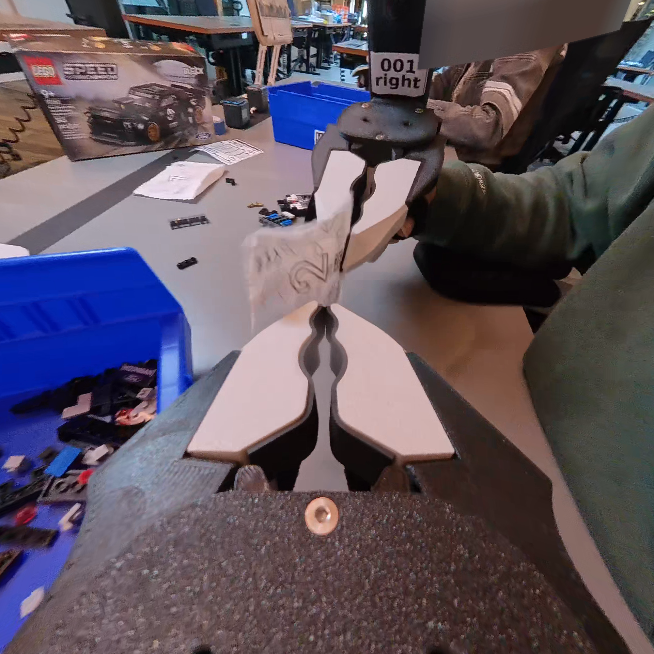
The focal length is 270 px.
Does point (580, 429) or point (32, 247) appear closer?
point (580, 429)

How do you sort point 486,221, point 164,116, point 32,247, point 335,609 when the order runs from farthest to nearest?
1. point 164,116
2. point 32,247
3. point 486,221
4. point 335,609

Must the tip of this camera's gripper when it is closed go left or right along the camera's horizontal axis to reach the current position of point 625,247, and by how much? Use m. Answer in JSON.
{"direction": "right", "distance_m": 0.222}

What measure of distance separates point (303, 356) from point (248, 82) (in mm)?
5739

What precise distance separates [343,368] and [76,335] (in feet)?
0.684

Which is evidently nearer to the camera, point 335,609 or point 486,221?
point 335,609

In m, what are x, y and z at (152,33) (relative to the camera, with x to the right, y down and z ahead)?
(-1.851, -3.102, 2.904)

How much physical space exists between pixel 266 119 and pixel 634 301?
95.2 centimetres

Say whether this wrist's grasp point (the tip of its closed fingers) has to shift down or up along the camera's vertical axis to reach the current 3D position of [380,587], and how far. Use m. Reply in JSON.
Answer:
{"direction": "down", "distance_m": 0.049}

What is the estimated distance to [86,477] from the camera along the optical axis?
6.53 inches

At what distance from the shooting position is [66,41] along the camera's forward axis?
1.313 feet

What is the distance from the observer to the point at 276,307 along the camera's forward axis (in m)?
0.125

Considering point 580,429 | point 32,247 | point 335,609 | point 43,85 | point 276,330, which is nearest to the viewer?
point 335,609

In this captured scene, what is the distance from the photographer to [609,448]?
17.3cm

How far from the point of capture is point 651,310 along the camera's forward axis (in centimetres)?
17.5

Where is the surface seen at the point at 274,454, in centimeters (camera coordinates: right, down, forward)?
(-1.3, 3.1, 6.6)

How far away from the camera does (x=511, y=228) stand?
0.296m

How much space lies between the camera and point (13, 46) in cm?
36.8

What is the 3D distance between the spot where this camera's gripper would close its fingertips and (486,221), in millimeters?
252

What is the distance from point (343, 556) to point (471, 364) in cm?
25.8

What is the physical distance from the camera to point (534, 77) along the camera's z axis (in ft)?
2.221

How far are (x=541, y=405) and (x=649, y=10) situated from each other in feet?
22.161

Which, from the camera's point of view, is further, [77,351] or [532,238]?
[532,238]

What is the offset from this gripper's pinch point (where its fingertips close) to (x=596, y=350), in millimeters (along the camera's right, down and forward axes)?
(195, 27, 54)

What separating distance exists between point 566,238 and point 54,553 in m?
0.487

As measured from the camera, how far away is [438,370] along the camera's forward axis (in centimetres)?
25.5

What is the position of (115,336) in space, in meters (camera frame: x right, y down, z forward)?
(-0.157, 0.007, 0.204)
